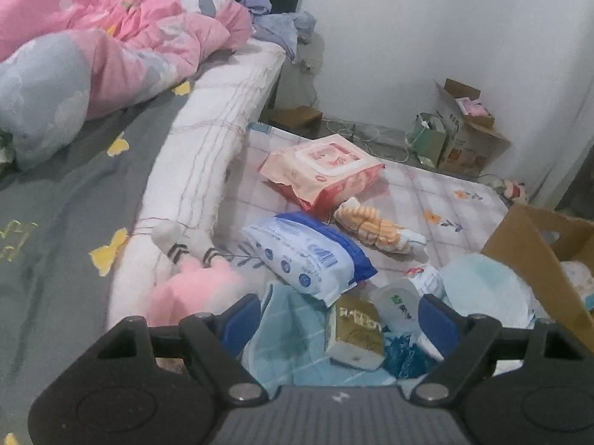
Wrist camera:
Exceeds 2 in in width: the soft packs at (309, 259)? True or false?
true
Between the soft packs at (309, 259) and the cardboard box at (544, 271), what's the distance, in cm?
around 29.1 cm
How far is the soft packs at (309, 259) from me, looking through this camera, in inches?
around 12.0 in
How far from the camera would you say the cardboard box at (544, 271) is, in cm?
around 33.6 cm
